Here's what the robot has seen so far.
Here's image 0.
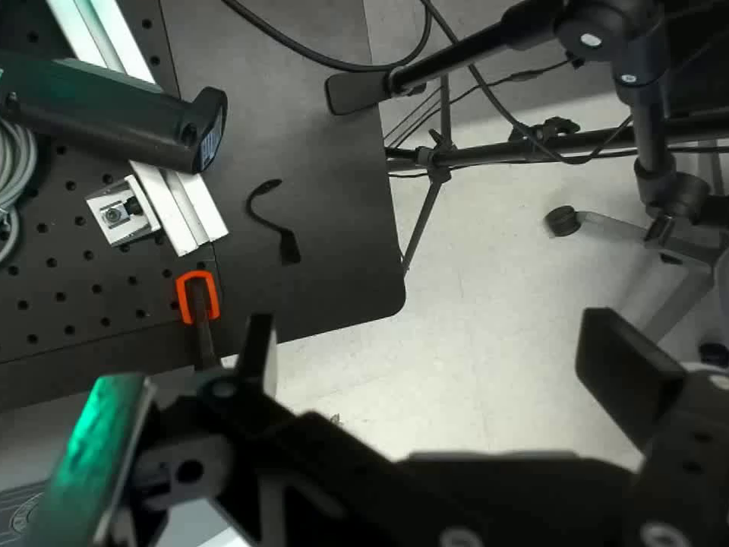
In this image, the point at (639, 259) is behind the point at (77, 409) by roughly 971 mm.
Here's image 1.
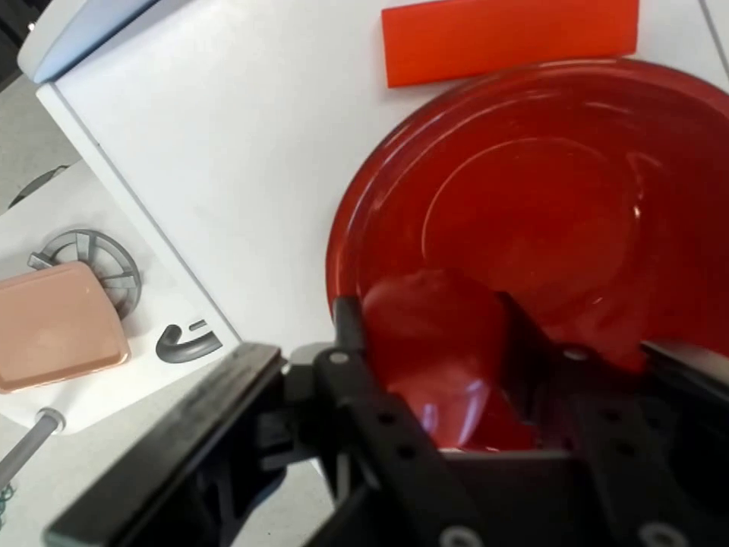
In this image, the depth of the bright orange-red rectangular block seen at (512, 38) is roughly 215 mm.
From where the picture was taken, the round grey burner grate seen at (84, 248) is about 666 mm away.
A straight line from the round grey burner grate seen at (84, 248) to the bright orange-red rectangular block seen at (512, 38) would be 606 mm long.
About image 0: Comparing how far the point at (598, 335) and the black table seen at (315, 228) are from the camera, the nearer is the point at (598, 335).
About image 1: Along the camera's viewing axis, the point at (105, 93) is 239 mm out.
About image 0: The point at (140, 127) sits 320 mm from the camera.
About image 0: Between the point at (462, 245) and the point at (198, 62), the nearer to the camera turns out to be the point at (198, 62).
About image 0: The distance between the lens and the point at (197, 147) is 322 mm.
